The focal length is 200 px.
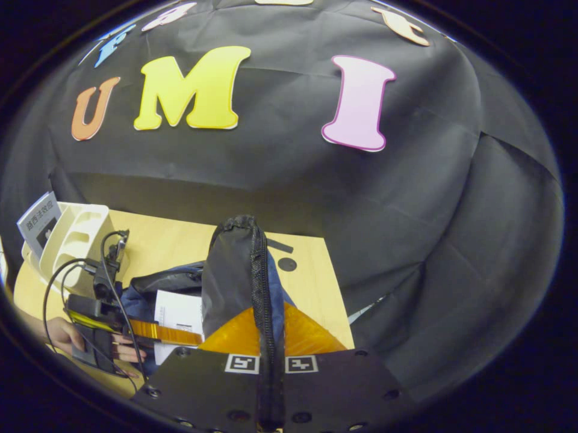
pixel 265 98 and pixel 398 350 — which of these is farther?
pixel 398 350

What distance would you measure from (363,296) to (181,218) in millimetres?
830

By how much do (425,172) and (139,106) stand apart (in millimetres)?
890

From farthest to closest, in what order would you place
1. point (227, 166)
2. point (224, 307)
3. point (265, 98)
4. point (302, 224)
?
point (302, 224), point (227, 166), point (265, 98), point (224, 307)

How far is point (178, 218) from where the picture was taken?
628 millimetres

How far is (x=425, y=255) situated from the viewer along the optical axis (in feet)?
2.020

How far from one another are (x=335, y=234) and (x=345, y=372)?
0.619 meters

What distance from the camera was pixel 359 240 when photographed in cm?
64.2

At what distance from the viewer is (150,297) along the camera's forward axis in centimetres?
30.8

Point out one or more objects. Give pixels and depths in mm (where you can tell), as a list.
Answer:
- wooden table [310,288]: 493 mm
- book [39,219]
- white bookshelf rack [75,234]

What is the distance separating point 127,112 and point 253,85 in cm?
42.4

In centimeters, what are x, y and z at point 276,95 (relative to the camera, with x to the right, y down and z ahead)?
(-2.1, -33.6, 39.9)

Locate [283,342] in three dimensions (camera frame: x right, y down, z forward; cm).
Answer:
(-0.1, 7.2, 8.2)

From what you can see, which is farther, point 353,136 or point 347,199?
point 347,199

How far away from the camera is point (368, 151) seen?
0.465 m

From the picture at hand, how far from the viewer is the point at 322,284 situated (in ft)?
1.691

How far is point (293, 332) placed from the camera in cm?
9.2

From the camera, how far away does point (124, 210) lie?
1.975 feet
